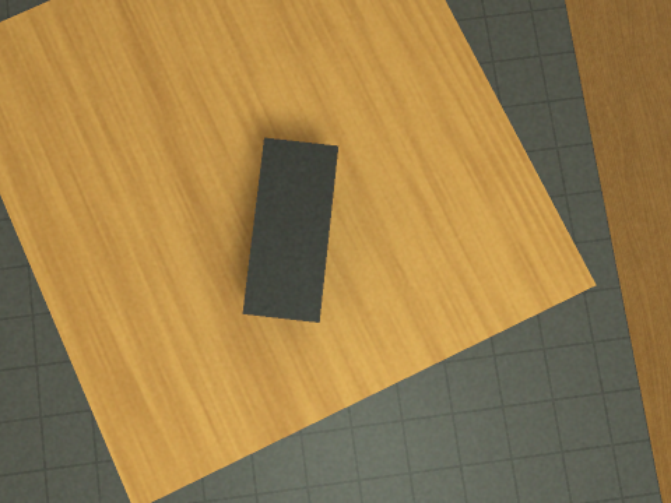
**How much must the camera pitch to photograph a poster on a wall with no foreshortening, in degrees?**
83

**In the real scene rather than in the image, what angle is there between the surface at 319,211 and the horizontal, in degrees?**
0

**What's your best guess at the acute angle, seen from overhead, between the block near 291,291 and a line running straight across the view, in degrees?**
84

